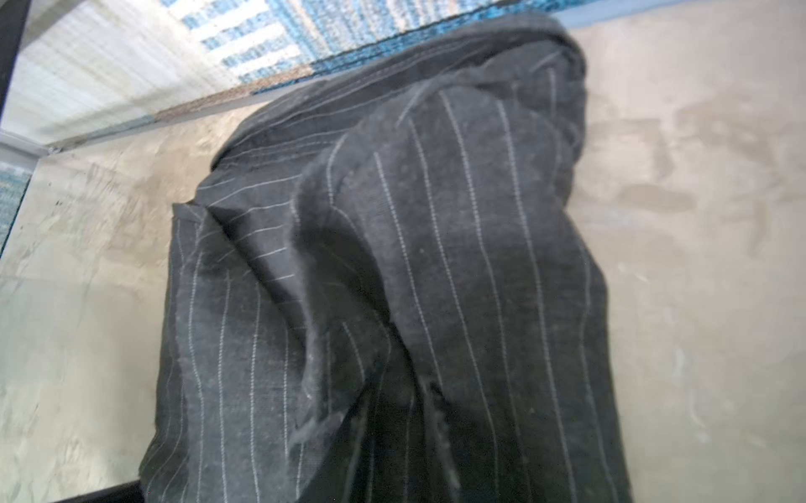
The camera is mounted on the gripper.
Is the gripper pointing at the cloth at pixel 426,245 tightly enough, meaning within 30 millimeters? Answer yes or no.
no
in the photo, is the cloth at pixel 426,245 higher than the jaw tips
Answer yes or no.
yes
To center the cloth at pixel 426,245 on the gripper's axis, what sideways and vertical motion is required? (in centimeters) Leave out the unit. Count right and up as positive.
[1.0, 4.7]
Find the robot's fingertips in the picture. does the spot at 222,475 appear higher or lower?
lower
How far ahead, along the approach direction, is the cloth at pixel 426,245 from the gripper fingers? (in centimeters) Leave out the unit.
2.2
